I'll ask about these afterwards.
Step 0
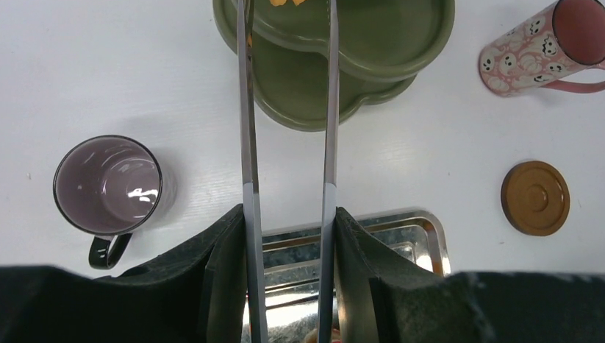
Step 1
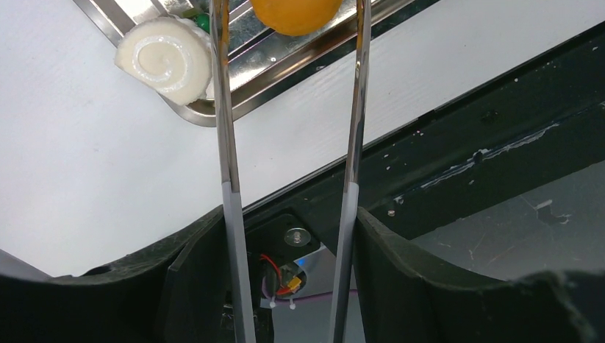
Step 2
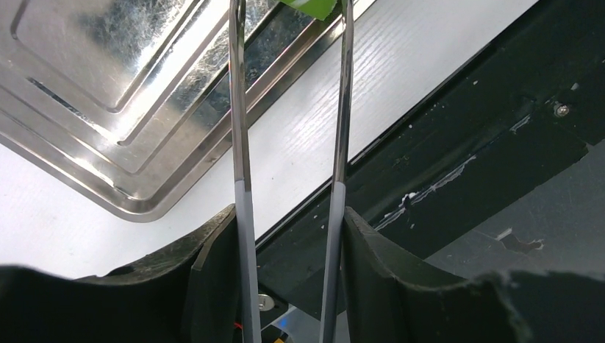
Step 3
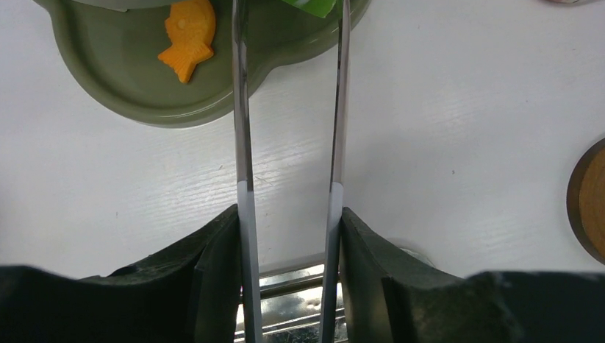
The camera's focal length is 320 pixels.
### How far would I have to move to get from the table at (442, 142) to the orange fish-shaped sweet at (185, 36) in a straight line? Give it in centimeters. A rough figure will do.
20

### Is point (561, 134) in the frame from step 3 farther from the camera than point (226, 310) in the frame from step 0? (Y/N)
Y

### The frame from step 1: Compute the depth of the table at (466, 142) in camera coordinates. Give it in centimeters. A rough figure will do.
30

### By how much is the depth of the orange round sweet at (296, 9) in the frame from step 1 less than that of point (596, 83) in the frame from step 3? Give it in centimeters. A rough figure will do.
4

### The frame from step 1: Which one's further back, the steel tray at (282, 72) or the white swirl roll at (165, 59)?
steel tray

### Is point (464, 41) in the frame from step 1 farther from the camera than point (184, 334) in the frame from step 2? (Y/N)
Y

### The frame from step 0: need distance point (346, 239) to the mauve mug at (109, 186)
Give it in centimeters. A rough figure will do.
34

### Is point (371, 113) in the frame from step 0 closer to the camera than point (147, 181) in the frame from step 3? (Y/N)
N

